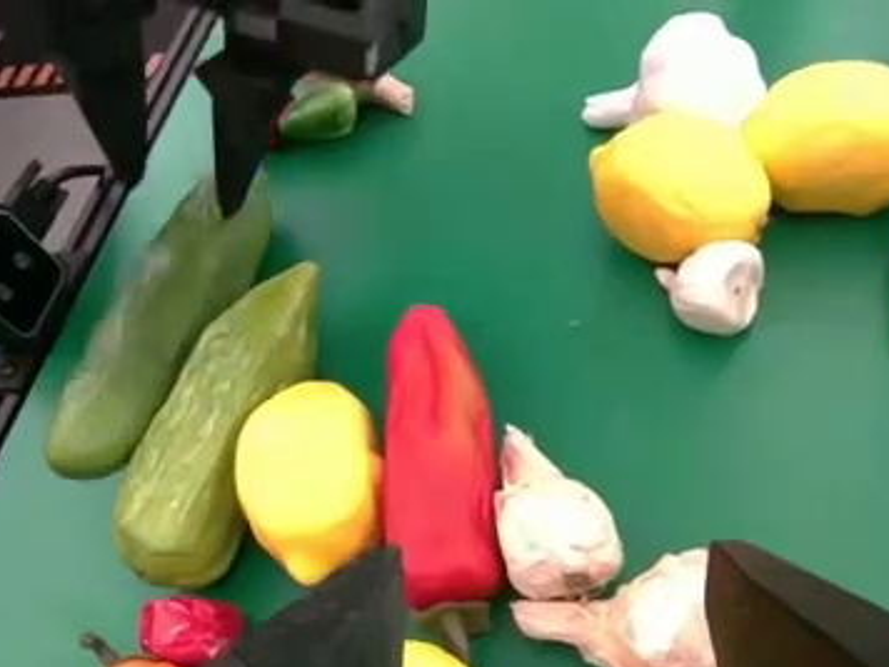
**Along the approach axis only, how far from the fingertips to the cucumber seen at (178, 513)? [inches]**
5.6 in

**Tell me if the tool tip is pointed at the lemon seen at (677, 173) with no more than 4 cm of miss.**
no

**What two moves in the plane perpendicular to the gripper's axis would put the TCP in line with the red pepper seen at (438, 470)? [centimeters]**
left 2.0 cm, down 4.0 cm

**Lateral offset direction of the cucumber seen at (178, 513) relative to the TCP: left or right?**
left

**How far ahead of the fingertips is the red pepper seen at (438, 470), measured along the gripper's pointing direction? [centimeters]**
14.2 cm

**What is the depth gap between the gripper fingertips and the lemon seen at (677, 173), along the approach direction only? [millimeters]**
205 mm

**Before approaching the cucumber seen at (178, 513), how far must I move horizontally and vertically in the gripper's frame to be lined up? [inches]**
left 4.1 in, down 2.2 in

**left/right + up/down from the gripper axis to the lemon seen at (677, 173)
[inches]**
right 2.5 in, up 1.9 in

